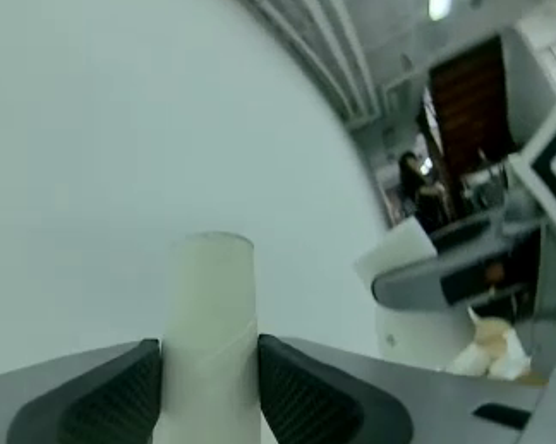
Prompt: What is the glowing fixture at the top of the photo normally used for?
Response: Illuminating the room

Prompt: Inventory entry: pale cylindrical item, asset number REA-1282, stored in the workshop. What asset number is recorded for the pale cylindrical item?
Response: REA-1282

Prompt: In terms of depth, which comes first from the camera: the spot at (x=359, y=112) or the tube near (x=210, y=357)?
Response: The tube near (x=210, y=357)

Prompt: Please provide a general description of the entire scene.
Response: A pale cylinder stands between two black ribbed gripper pads in front of a large, smooth white surface. The background is tilted and blurred, showing an indoor space with ceiling pipes, a bright lamp, a dark brown panel and assorted grey and white items. A dark-haired figure appears to be visible in the distance.

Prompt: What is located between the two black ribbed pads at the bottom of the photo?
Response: A pale, whitish cylinder

